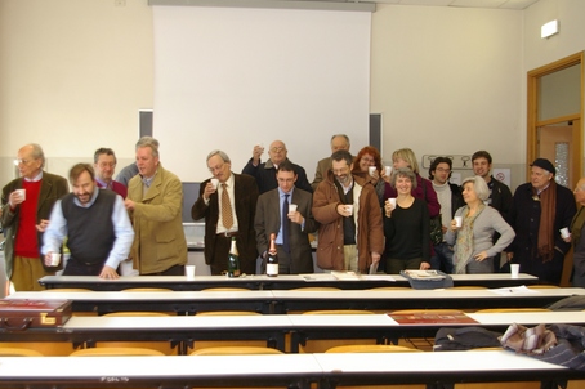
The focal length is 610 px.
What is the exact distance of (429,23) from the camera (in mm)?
7876

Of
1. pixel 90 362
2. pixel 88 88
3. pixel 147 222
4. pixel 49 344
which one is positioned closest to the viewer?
pixel 90 362

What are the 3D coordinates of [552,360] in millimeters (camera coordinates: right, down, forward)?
(1042, 665, 2441)

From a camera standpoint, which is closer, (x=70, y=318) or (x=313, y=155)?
(x=70, y=318)

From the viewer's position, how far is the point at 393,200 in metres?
5.07

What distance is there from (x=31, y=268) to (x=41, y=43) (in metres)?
3.56

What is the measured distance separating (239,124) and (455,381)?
5.56 meters

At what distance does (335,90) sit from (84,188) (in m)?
4.28

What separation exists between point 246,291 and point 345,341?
0.98m

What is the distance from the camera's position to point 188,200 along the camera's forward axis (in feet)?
23.9

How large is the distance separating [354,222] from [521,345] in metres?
2.68

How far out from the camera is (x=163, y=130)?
7.39 metres

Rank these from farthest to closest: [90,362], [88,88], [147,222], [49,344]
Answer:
[88,88], [147,222], [49,344], [90,362]

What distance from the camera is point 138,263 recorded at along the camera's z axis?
4.83m

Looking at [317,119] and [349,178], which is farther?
[317,119]

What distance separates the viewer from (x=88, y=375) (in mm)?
2186

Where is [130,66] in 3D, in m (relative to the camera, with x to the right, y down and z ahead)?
(-1.97, -1.56, 7.42)

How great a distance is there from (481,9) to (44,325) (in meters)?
6.91

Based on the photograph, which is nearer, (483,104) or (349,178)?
(349,178)

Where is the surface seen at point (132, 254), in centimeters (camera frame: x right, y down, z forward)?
(-128, 48, 481)

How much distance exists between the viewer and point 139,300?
3.66m

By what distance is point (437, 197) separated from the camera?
6239 mm

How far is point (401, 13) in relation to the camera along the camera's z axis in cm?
782
